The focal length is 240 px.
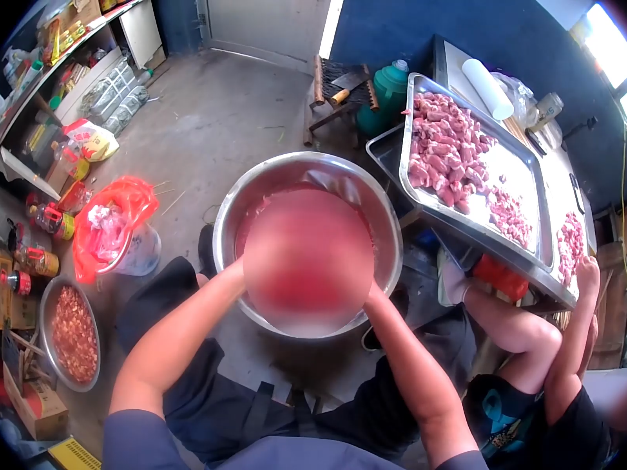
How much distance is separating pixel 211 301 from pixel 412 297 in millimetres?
731

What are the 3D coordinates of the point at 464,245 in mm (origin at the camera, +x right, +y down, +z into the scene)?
(465, 29, 634)

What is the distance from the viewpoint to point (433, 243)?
34.06 inches

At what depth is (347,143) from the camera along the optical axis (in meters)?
0.94

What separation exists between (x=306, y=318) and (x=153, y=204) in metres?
0.55

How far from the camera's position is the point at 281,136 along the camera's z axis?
91.3 centimetres

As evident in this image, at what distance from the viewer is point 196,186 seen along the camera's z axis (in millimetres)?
810

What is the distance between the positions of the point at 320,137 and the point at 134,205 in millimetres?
747

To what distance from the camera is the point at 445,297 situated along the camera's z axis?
0.69 m

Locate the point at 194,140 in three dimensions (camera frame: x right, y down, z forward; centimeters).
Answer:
(-49.6, -39.9, 86.4)

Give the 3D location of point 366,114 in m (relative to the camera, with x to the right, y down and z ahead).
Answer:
(0.228, -0.526, 0.932)

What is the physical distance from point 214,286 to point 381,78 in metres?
0.87

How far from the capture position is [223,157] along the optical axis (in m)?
0.86

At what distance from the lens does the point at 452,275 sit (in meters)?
0.67

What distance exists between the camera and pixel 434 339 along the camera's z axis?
321 mm

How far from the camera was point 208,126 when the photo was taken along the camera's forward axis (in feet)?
2.94
